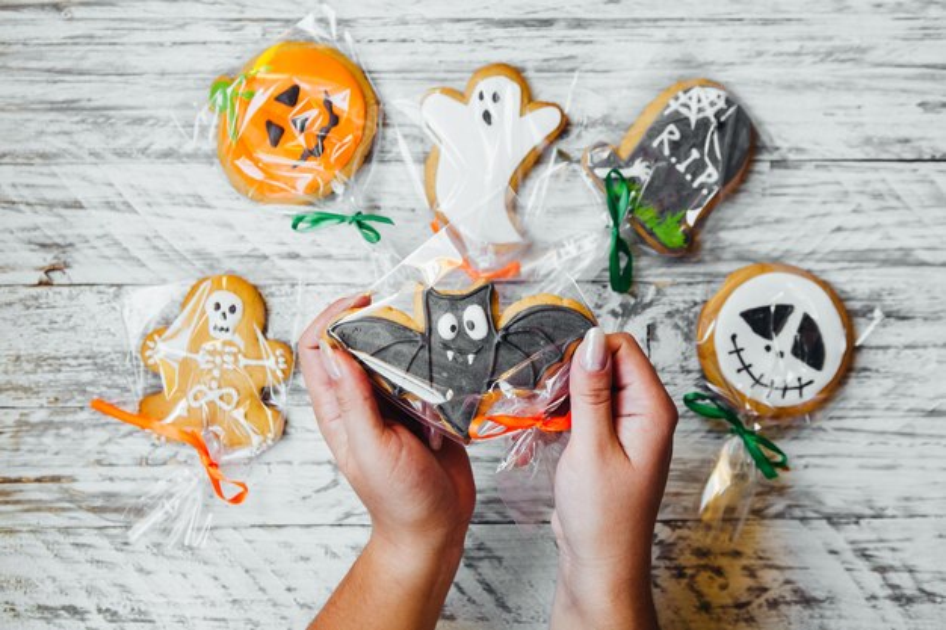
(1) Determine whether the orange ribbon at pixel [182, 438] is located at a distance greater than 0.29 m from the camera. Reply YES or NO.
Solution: YES.
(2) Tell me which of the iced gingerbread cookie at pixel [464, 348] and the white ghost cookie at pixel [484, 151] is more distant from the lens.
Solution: The white ghost cookie.
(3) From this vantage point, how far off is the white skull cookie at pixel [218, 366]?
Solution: 0.727 m.
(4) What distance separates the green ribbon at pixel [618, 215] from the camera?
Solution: 0.704 m.
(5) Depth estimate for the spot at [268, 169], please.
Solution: 0.723 m.
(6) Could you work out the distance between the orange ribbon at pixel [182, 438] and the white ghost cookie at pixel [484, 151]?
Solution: 0.222 m.
